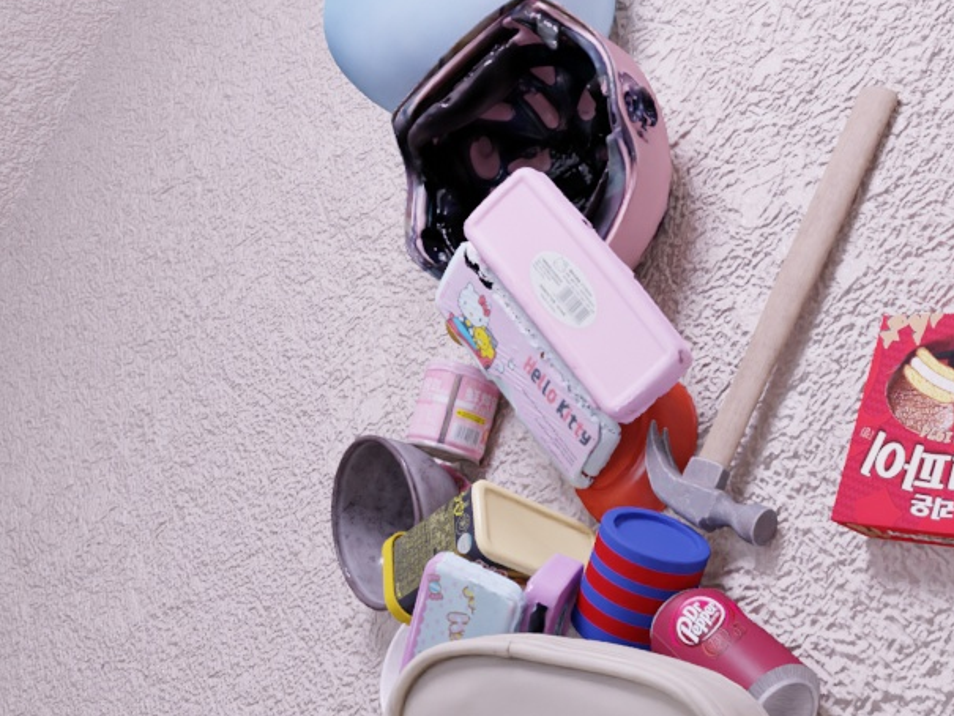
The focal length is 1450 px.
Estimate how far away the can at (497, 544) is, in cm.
105.5
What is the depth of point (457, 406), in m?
1.194
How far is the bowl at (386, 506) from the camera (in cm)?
120.5
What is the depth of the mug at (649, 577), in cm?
97.7
